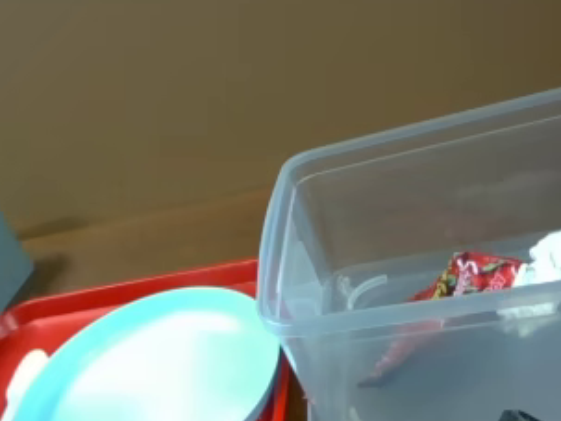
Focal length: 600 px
The front-to-back separation from the spot at pixel x=113, y=386 back to the spot at pixel x=228, y=279 is 75 mm.
In camera coordinates, the spot at pixel x=367, y=115 has a depth of 592 mm.
The depth of the spot at pixel x=510, y=178 is 399 mm.
The z-distance from the camera to the spot at pixel x=17, y=201 is 694 mm.
The camera sees the spot at pixel x=308, y=388 at a depth of 286 mm.
The camera sees the spot at pixel x=361, y=368 at a depth of 270 mm.
